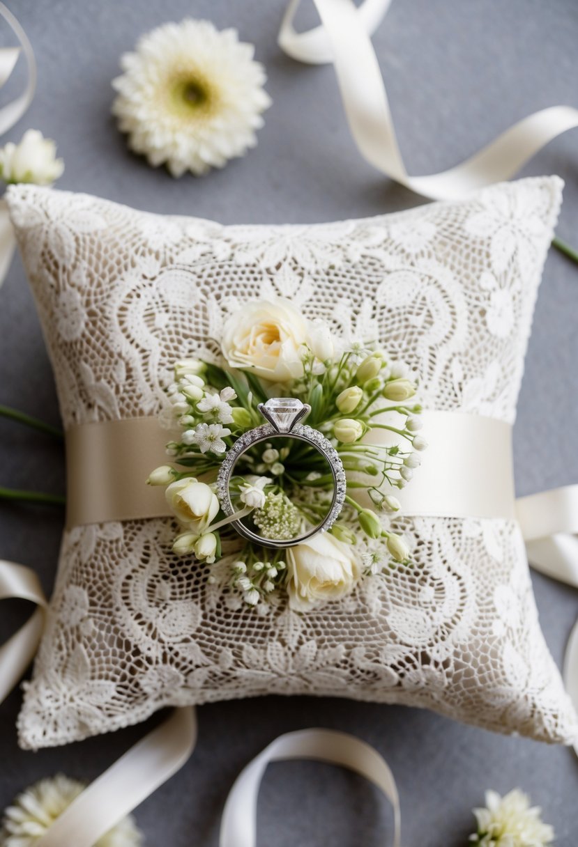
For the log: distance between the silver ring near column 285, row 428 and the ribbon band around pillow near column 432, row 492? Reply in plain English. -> Straight-line distance, the silver ring near column 285, row 428 to the ribbon band around pillow near column 432, row 492: 0.049 meters.
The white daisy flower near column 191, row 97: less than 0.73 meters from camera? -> Yep.
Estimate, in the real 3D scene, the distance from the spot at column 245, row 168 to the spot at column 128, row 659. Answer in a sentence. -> A straight line from the spot at column 245, row 168 to the spot at column 128, row 659 would be 0.146 meters long.
